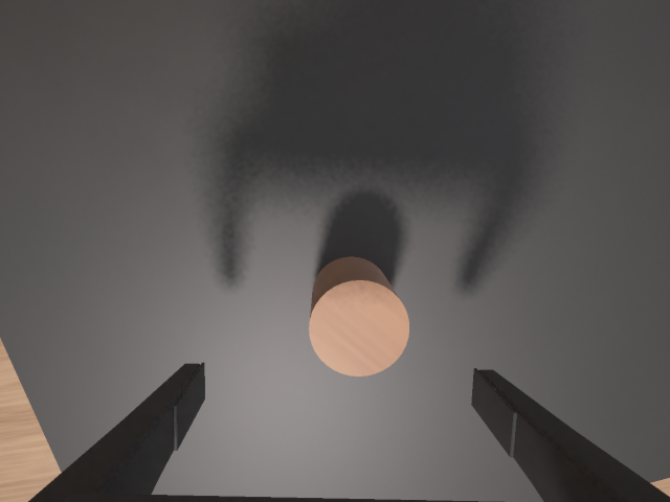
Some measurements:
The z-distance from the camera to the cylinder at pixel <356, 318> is one hundred sixty-three millimetres.
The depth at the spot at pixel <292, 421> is two hundred twenty-two millimetres.
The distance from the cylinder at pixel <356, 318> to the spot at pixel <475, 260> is seventy-eight millimetres.
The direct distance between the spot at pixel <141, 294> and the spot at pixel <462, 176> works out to one hundred sixty-one millimetres.
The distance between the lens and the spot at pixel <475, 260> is two hundred eleven millimetres.
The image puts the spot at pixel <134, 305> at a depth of two hundred ten millimetres.
